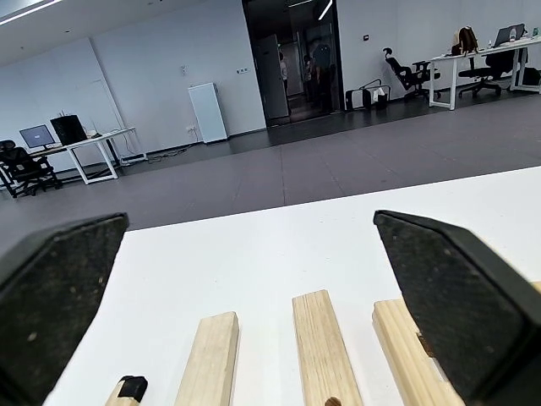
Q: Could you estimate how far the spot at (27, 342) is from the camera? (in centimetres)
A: 5.1
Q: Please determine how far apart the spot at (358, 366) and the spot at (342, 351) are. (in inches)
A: 0.9
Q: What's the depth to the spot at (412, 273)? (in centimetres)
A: 7.6
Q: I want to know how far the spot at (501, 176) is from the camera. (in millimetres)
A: 437
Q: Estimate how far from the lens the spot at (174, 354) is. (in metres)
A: 0.252
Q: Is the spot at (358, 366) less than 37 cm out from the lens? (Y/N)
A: Y
